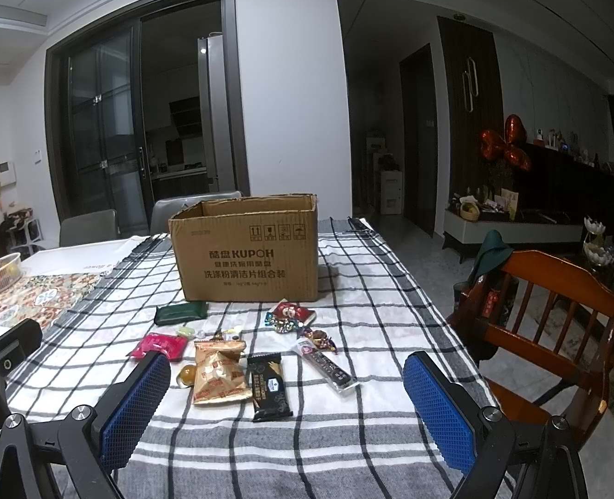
**What's the camera's distance to the black packet at column 270, row 386? (Unit: millimetres)**
280 mm

**Give an estimate of the distance between the long dark bar at column 327, row 364 and point column 501, row 304. (Unit: millimetres)**
449 mm

**Which is closer to the camera if you compare the open cardboard box at column 247, row 250 and the round yellow sweet at column 187, row 375?**
the round yellow sweet

